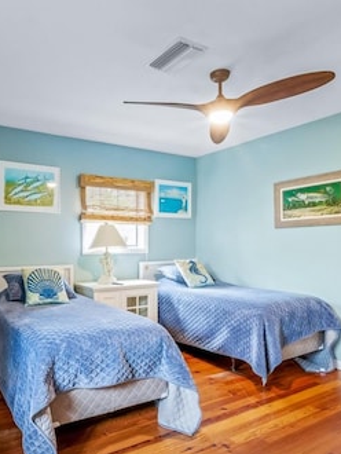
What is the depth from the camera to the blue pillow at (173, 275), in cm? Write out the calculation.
Edge pixels: (157, 272), (185, 281)
Actual size across the view ≈ 36.4 cm
Apparent size = √((185 − 157)² + (281 − 272)²) = 29 px
Focal length ≈ 350 px
Depth = focal length × actual size ÷ apparent size = 350 × 36.4 ÷ 29 = 439.3 cm
